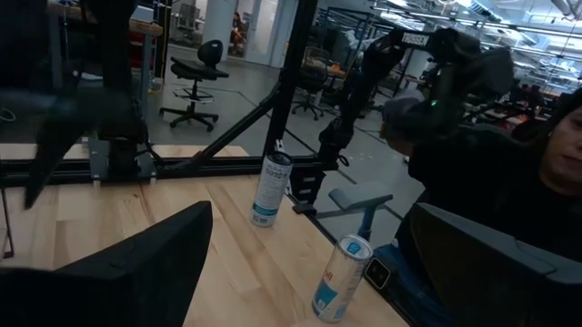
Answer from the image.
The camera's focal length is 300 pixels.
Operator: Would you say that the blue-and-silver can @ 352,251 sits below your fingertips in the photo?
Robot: yes
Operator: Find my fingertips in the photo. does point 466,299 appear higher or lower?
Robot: lower
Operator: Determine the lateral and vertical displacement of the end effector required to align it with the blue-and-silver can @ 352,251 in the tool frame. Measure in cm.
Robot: 7.2 cm to the right and 19.7 cm down
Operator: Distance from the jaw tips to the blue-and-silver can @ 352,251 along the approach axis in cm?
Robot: 25.0 cm
